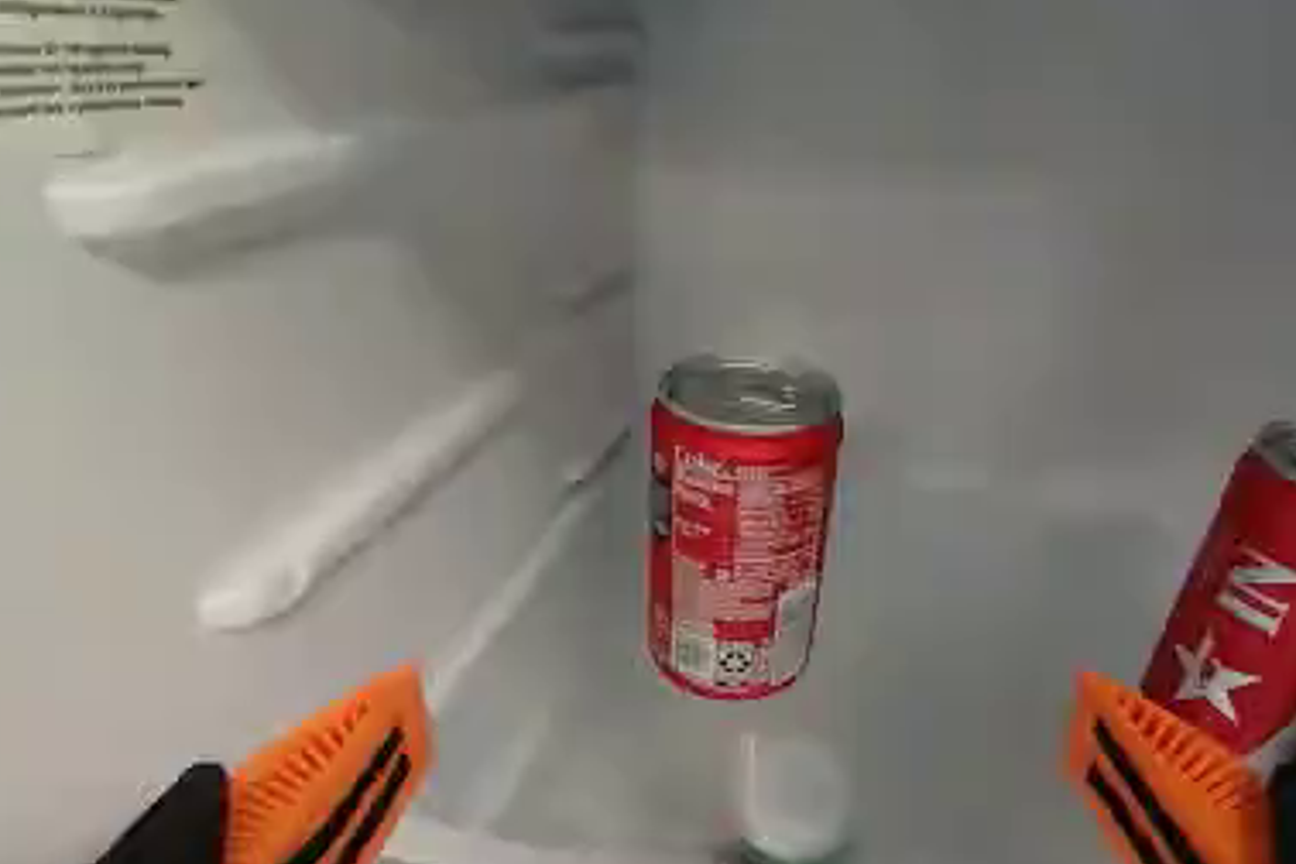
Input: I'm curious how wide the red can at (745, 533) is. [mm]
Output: Around 56 millimeters across.
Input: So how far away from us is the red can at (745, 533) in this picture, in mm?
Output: Around 238 millimeters.
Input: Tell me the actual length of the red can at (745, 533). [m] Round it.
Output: I'd guess 0.11 meters.
